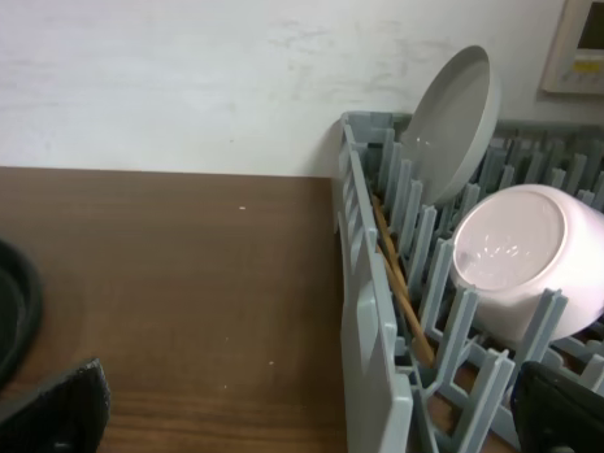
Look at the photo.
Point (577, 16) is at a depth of 19.9 inches.
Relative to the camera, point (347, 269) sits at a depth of 13.2 inches.
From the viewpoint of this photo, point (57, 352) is 12.5 inches away.
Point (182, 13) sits 20.2 inches from the camera.
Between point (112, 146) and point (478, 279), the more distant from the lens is point (112, 146).
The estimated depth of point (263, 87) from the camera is 21.9 inches.
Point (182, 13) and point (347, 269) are 15.3 inches apart.
